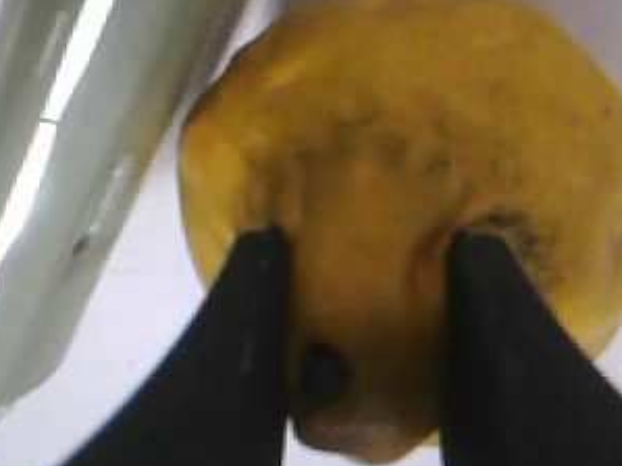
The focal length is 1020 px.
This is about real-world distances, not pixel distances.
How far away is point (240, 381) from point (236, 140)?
0.055 metres

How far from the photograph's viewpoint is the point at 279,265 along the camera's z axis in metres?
0.110

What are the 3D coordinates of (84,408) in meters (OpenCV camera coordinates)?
(-0.055, 0.042, 0.264)

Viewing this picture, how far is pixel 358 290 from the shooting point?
11.6 cm

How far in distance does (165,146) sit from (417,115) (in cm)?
9.9

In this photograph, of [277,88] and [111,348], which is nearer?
[277,88]

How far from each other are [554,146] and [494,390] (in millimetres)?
63

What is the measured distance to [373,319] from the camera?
0.116m

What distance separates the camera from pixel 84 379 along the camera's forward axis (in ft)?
0.850

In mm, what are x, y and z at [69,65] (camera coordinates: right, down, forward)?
(-36, -25, 153)

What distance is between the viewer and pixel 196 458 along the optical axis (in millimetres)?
78

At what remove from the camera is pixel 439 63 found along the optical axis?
5.45 inches

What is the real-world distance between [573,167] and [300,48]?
4.2 cm

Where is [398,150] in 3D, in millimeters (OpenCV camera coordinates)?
(11, -10, 127)

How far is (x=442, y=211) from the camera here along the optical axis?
12.5cm

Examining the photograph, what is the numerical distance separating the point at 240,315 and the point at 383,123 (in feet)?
0.135

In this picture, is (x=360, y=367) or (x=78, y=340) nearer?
(x=360, y=367)

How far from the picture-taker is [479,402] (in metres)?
0.090

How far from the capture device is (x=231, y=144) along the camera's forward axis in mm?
138

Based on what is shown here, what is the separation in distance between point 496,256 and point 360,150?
0.025 m
